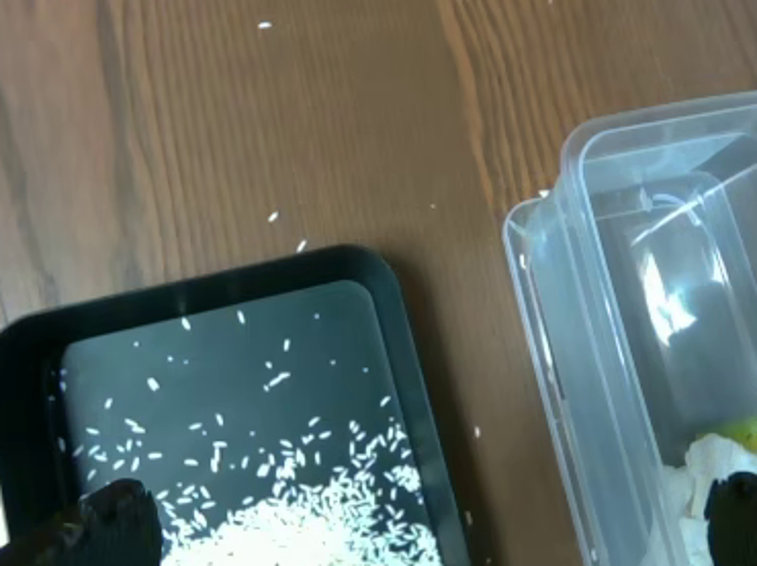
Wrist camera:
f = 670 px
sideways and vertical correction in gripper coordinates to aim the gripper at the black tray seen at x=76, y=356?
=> 0.172 m to the left, then 0.105 m down
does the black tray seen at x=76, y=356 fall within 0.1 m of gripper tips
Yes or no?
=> no
